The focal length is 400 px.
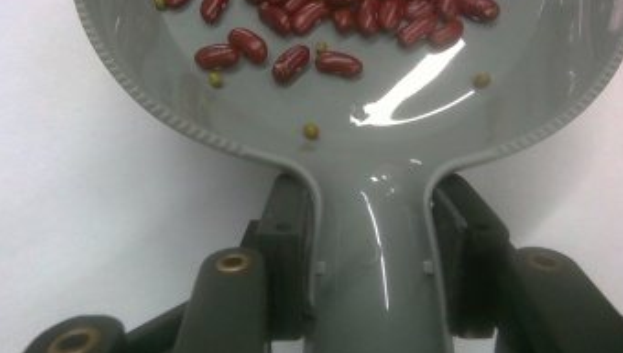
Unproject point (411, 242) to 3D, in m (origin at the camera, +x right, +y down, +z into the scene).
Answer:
(0.022, 0.014, 0.086)

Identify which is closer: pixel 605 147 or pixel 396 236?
pixel 396 236

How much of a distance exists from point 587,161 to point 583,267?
5.3cm

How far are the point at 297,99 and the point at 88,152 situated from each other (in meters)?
0.092

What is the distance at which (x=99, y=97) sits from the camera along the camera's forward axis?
0.597 ft

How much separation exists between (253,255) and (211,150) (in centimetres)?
10.6

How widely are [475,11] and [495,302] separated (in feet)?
0.405

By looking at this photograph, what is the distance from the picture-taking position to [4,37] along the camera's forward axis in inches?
7.90

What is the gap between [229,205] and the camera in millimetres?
158

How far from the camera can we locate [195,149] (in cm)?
17.1

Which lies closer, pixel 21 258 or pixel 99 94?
pixel 21 258

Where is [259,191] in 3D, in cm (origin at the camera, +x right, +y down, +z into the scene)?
(-2.1, 0.6, 16.2)

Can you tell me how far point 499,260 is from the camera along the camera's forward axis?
7.3 centimetres

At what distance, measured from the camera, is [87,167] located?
0.164 m

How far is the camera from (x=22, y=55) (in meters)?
0.195

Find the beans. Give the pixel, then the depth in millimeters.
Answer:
(325, 10), 160 millimeters

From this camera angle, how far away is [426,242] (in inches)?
3.38

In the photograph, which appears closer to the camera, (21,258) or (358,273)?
(358,273)
